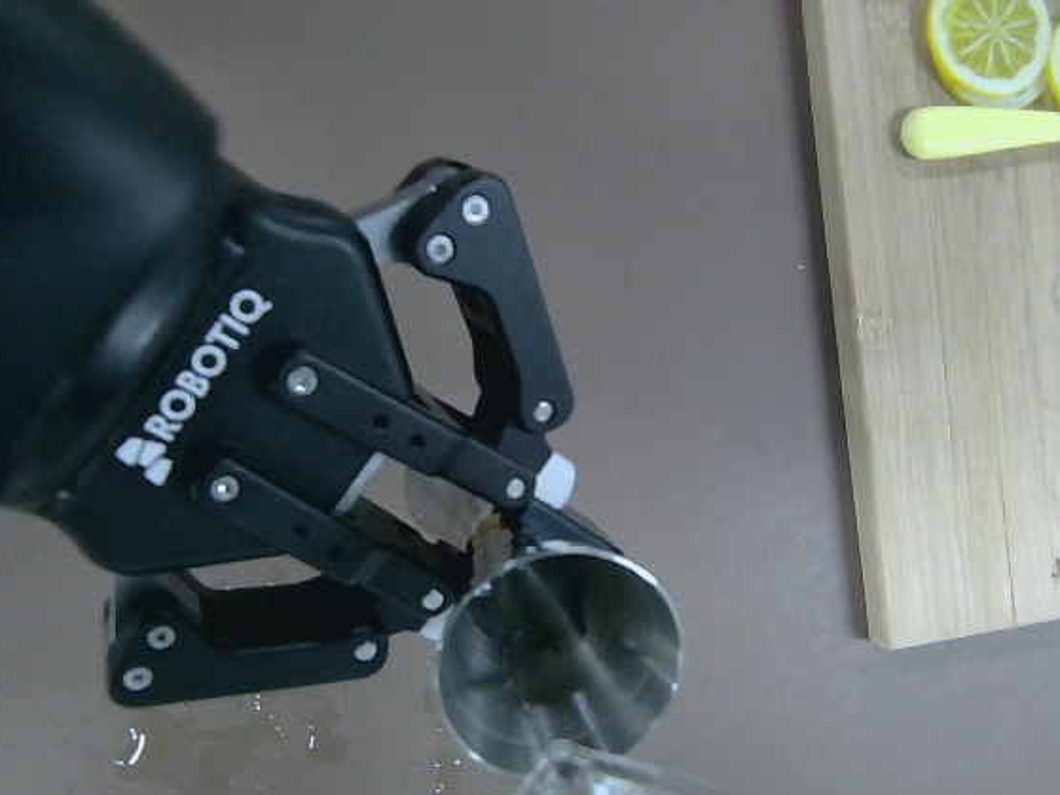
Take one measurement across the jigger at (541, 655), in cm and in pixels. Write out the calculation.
Physical span ≈ 4.8 cm
Endpoints: (436, 676), (680, 629)
Span in the image = √((680 - 436)² + (676 - 629)²) = 248 px
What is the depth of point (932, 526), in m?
0.395
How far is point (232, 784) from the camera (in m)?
0.362
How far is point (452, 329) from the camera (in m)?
0.371
